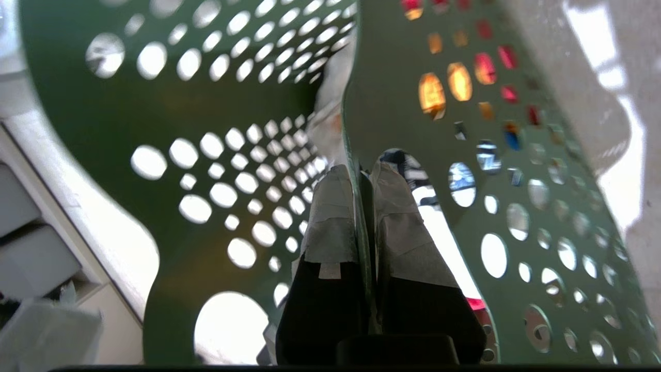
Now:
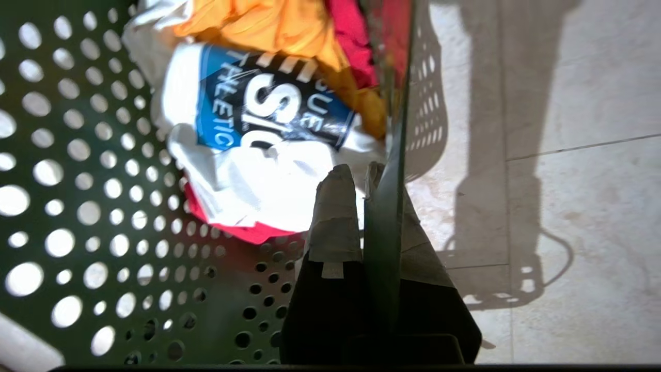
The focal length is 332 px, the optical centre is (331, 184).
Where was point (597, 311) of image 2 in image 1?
out of view
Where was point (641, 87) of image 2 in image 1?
out of view
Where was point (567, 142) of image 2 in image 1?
out of view
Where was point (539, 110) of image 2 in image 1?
out of view
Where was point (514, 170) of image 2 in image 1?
out of view
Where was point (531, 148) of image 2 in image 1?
out of view
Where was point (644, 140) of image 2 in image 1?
out of view
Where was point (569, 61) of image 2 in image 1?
out of view
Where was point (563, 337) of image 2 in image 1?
out of view
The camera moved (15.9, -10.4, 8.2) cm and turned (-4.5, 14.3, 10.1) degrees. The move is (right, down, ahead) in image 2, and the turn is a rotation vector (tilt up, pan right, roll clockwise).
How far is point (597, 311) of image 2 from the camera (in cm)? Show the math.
In image 1: out of view, so can't triangulate
Estimated depth ≈ 54.9 cm
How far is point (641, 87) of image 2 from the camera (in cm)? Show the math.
In image 1: out of view, so can't triangulate
Estimated depth ≈ 34.5 cm
